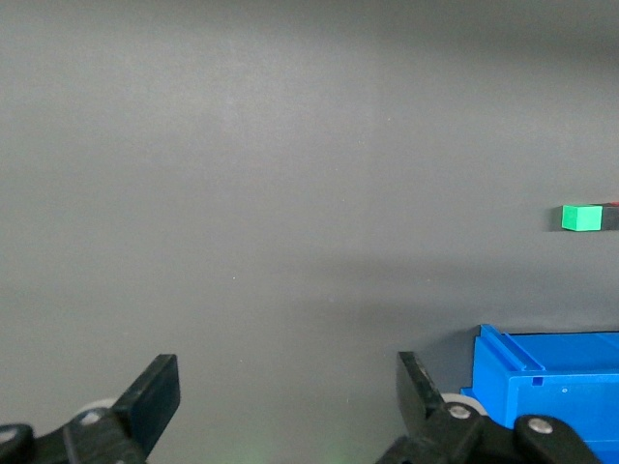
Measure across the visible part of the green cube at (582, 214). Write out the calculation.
Actual span ≈ 3.8 cm
Edges: (582, 205), (582, 230)
Span in pixels = 230 - 205 = 25 px
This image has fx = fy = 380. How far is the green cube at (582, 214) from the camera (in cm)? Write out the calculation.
Depth = focal length × actual span / span in pixels = 380 × 3.8 / 25 = 57.8 cm
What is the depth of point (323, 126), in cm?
55.3
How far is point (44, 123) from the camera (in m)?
0.551
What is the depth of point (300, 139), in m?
0.557
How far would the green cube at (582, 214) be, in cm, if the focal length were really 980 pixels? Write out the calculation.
Depth = focal length × actual span / span in pixels = 980 × 3.8 / 25 = 149.0 cm
